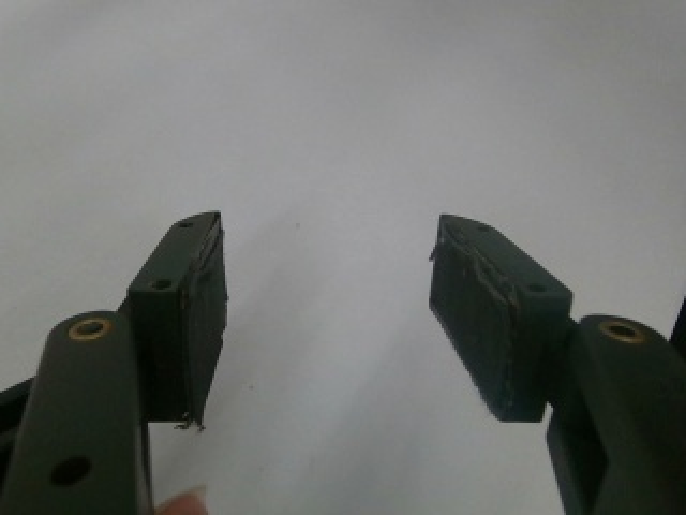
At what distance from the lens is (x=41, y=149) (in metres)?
0.143

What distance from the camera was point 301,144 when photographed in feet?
0.576

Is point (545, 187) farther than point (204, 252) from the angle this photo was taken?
Yes

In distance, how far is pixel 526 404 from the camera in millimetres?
86

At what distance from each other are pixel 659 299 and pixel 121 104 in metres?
0.225

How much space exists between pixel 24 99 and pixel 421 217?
0.478 ft

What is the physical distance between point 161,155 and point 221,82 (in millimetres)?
41

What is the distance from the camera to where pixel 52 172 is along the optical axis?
5.54 inches

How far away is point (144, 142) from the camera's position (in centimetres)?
15.5

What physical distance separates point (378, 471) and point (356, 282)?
0.059 metres

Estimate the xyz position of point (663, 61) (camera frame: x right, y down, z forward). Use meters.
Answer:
(0.178, -0.110, 0.275)

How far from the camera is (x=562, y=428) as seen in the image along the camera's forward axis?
7.7 cm

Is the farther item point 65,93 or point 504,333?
point 65,93

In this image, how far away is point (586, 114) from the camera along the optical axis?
23.6cm

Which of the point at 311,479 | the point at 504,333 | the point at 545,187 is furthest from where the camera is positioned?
the point at 545,187

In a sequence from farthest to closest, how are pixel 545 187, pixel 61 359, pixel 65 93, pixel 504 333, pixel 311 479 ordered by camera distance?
pixel 545 187, pixel 65 93, pixel 311 479, pixel 504 333, pixel 61 359

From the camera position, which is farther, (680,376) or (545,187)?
(545,187)

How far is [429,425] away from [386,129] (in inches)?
4.48

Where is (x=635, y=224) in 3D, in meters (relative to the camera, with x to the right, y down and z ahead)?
(0.128, -0.015, 0.217)

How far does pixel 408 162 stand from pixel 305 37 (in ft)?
0.231

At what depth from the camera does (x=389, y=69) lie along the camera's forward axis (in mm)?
206

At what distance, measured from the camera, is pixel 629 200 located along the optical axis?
222mm

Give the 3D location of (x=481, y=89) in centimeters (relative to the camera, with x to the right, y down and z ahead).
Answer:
(6.3, -7.7, 21.9)
